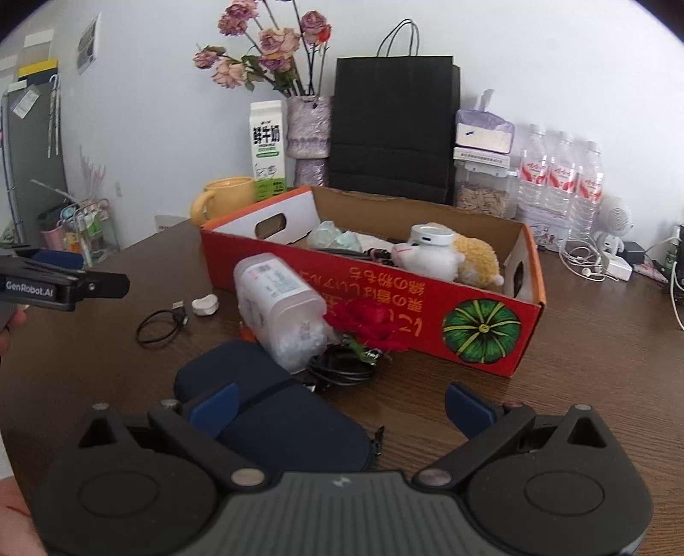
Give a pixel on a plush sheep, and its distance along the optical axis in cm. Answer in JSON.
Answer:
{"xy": [444, 257], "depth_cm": 26.6}

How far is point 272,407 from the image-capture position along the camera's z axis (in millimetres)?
170

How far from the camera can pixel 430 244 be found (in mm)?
272

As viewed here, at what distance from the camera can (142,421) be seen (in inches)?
2.88

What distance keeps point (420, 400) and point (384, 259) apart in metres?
0.148

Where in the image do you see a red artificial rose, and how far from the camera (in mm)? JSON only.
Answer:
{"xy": [367, 321], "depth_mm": 215}

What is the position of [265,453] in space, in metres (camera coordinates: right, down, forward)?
(-0.039, 0.072, 0.144)

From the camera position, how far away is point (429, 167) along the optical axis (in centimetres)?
53.4

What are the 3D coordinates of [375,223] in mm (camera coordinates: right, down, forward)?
(47, -126, 455)

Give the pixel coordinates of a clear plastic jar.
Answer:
(281,312)

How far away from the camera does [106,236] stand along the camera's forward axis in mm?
1525

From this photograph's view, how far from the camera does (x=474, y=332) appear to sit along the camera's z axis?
0.220 meters

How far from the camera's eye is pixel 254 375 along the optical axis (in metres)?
0.189

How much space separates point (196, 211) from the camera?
1.500ft

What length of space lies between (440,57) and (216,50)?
519 mm

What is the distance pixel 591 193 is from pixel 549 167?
101mm

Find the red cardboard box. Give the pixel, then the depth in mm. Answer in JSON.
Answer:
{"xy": [428, 316], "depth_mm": 232}

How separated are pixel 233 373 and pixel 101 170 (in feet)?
6.335

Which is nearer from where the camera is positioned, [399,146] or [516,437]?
[516,437]

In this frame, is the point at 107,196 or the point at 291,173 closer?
the point at 291,173

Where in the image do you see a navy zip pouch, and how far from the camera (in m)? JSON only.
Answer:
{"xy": [273, 410], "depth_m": 0.168}

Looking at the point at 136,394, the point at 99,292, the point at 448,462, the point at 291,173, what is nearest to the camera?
the point at 448,462
